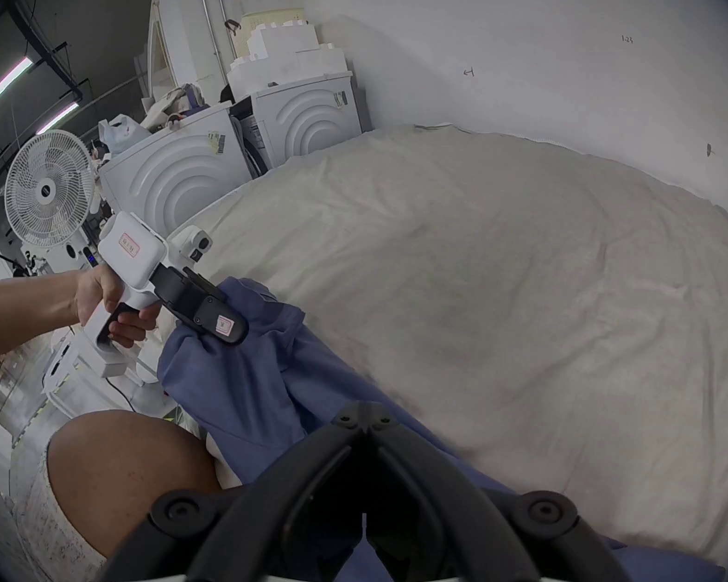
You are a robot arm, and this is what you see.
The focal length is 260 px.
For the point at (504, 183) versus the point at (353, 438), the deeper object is the point at (504, 183).
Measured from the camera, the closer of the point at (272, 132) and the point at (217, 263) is the point at (217, 263).
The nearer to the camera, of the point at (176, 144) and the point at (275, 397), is the point at (275, 397).
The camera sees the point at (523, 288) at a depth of 24.7 centimetres.
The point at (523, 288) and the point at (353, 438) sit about 24.9 centimetres from each other.
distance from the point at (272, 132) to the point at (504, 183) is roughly 94.5 centimetres
